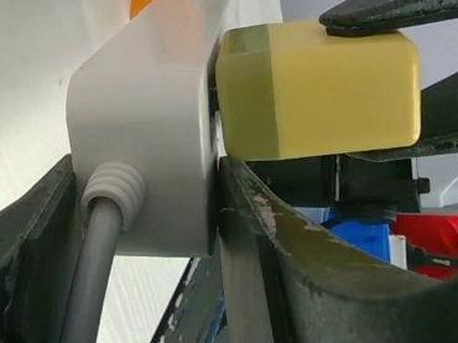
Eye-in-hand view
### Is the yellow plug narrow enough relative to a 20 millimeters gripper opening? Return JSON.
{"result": false}

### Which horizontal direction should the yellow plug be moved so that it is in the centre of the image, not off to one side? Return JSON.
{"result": "left"}

